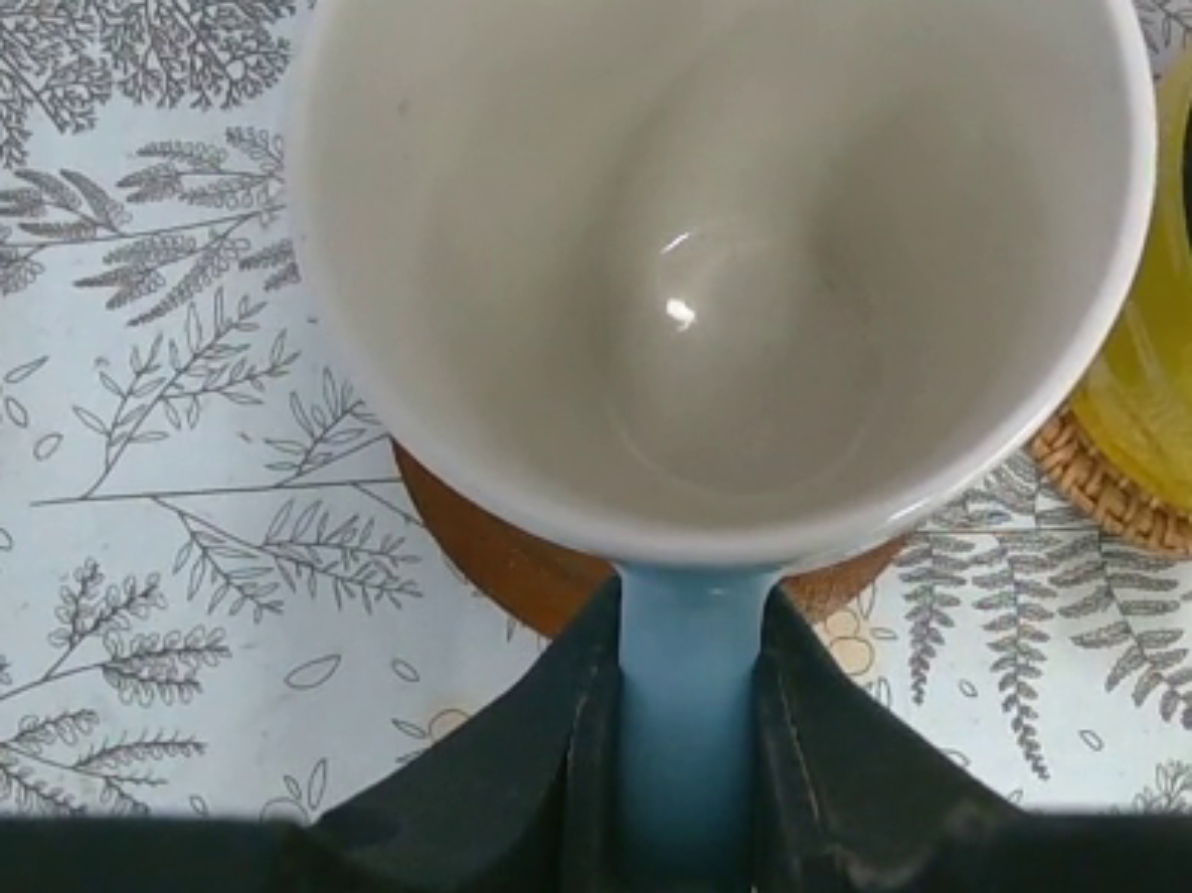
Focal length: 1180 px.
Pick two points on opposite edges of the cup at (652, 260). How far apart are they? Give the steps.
Real size ≈ 7.3 cm
Edges: (305, 41), (983, 470)
Apparent size = sqrt((983 - 305)^2 + (470 - 41)^2) = 802 px
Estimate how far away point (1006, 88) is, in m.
0.127
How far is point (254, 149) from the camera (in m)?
0.234
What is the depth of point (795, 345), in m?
0.175
